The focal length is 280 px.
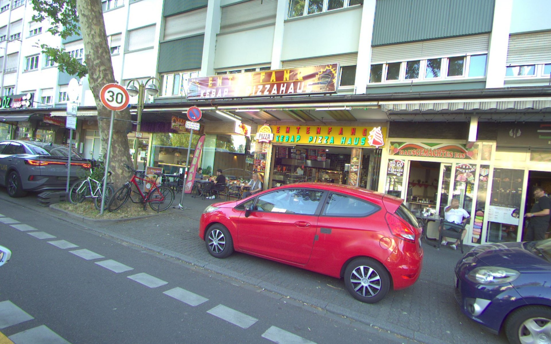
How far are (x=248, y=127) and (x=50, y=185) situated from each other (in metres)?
6.48

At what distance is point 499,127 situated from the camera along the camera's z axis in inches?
303

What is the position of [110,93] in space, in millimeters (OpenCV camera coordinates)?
(-3772, -1879, 6438)

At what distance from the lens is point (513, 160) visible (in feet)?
26.6

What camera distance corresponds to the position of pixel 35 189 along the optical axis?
7803mm

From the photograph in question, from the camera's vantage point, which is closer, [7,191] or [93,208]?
[93,208]

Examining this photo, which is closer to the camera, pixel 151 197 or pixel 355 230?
pixel 355 230

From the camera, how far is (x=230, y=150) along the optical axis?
12.6m

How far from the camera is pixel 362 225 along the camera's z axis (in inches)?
150

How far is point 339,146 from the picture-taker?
32.5 ft

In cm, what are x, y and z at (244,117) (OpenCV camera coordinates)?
(-129, -239, 1133)

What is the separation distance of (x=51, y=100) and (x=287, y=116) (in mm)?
20801

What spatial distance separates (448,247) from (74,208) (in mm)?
9530

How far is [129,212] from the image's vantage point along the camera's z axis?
7.19 metres

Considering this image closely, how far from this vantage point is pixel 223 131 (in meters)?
12.5

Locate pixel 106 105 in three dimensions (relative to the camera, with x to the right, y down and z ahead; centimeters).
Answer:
(-384, -162, 641)

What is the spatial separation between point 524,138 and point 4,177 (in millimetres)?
14430

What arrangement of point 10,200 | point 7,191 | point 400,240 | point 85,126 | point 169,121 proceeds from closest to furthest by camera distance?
point 400,240, point 10,200, point 7,191, point 169,121, point 85,126

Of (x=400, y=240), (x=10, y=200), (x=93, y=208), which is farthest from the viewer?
(x=10, y=200)

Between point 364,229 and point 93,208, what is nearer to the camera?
point 364,229

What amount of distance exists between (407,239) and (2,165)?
35.3 ft

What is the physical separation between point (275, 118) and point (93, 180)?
6202 mm

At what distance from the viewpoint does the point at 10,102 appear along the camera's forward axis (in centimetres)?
1981
